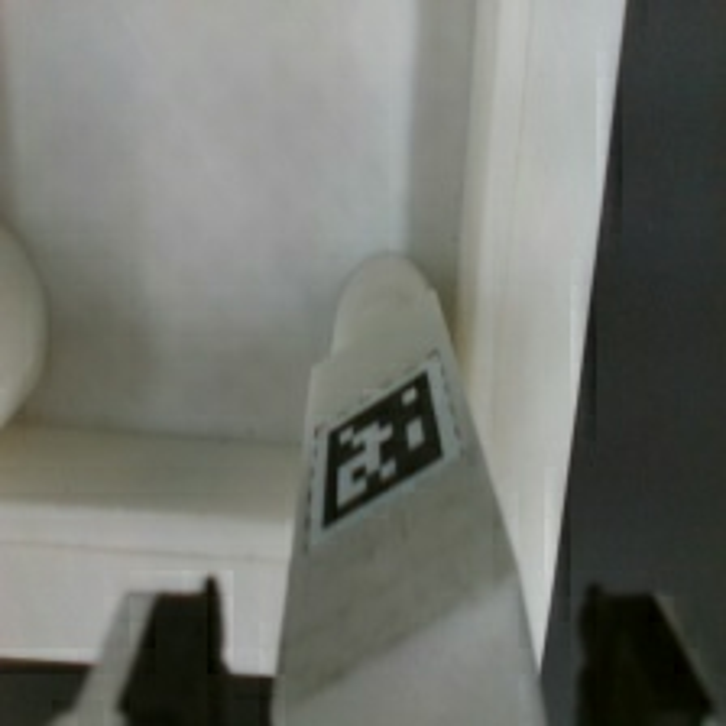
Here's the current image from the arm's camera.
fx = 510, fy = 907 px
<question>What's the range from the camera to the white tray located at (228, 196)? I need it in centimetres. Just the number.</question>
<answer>14.7</answer>
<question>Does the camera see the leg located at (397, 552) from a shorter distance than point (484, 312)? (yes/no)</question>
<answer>yes</answer>
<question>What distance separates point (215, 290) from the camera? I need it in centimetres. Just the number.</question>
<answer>15.2</answer>
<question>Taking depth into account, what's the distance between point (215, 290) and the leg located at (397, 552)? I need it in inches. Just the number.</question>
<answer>3.9</answer>
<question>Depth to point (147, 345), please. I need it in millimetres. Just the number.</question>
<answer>155</answer>
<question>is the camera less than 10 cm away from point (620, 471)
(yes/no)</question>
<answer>no</answer>
